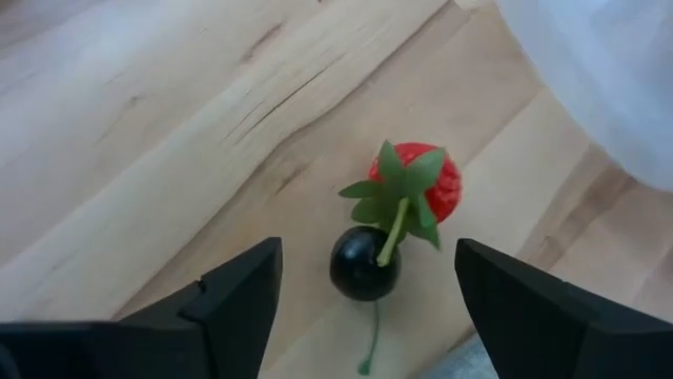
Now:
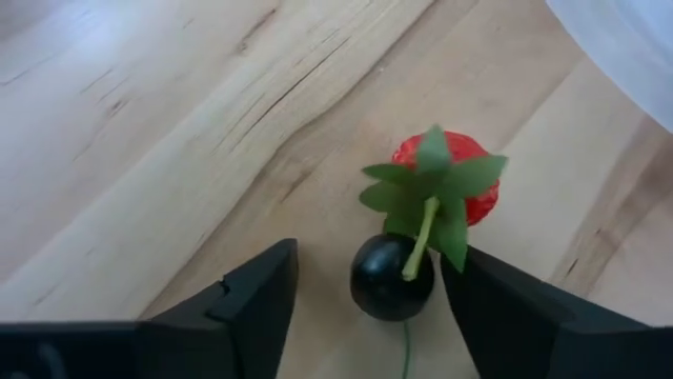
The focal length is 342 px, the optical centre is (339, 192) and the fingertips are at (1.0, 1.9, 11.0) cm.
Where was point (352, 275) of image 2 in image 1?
[332, 261]
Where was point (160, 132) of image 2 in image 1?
[172, 125]
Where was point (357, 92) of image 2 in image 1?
[348, 101]
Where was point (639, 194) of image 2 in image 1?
[583, 207]
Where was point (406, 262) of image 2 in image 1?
[380, 251]
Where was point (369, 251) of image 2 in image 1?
[347, 240]
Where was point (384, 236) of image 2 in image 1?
[360, 228]
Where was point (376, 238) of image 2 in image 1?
[354, 229]
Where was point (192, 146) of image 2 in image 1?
[200, 140]
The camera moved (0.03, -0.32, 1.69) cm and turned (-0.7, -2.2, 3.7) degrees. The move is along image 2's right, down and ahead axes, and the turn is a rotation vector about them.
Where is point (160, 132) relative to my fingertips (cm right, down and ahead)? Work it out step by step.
In image 1: (172, 125)
Lens distortion: small
With the camera's turn undone = (172, 125) rotated by (0.7, 2.2, -3.7) degrees = (184, 132)
Shift in x = 184 − 160 = 24 px
Pixels from centre = 184 − 339 = -155 px
Depth = (focal length × move right − pixels from centre × move ahead) / shift = (342 × 0.03 − (-155) × 1.69) / 24 = (10.26 − (-261.95)) / 24 = 272.21 / 24 = 11.3 cm
Right of the camera = (x − centre x) × depth / focal length = (160 − 339) × 11.3 / 342 = -5.9 cm
Down from the camera = (y − centre y) × depth / focal length = (132 − 192) × 11.3 / 342 = -2.0 cm
From the fingertips = (right, down, depth) − fingertips = (-5.9, -2.0, 11.3) − (1.0, 1.9, 11.0) = (-6.9, -3.9, 0.3) cm
Would the fingertips close on that exact spot? no
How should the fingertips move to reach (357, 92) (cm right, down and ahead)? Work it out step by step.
In image 1: (348, 101)
Lens distortion: small
With the camera's turn undone = (348, 101) rotated by (0.7, 2.2, -3.7) degrees = (355, 96)
Shift in y = 96 − 92 = 4 px, too small to triangulate
Depth ≈ 12.2 cm
Right of the camera = (x − centre x) × depth / focal length = (357 − 339) × 12.2 / 342 = 0.6 cm
Down from the camera = (y − centre y) × depth / focal length = (92 − 192) × 12.2 / 342 = -3.6 cm
From the fingertips = (right, down, depth) − fingertips = (0.6, -3.6, 12.2) − (1.0, 1.9, 11.0) = (-0.4, -5.5, 1.2) cm
Would the fingertips close on that exact spot? no
